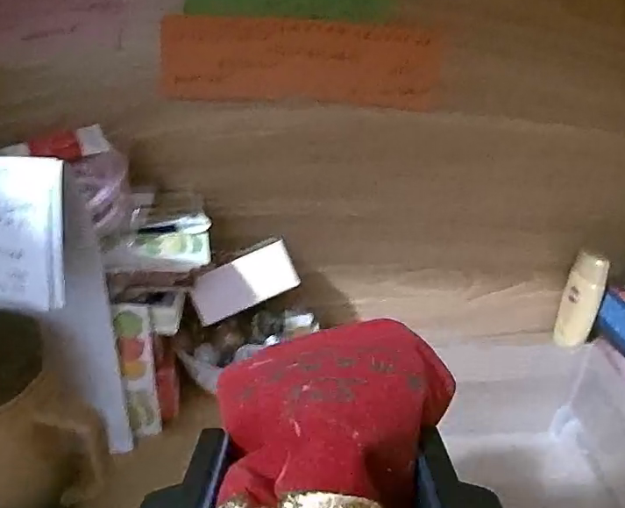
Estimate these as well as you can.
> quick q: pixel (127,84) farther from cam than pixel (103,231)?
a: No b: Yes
b
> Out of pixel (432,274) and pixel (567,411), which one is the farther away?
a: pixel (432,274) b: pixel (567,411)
a
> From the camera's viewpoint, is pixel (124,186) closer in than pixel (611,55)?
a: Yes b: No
a
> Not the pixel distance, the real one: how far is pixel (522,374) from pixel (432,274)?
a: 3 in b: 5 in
b
